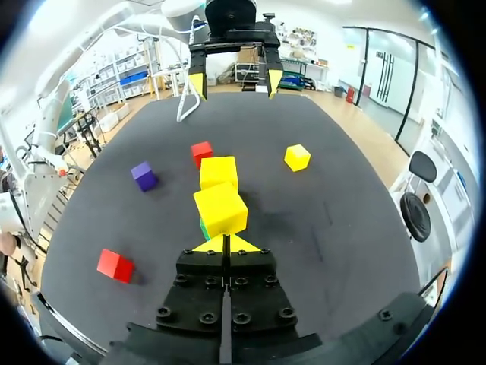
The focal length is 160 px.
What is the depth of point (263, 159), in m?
0.279
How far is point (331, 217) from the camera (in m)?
0.190
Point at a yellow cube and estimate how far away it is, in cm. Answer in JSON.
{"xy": [223, 211], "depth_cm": 10.6}
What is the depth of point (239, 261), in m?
0.070
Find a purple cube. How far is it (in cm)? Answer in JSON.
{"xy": [142, 172], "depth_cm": 21.9}
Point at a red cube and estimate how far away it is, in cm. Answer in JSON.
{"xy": [201, 150], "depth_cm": 25.4}
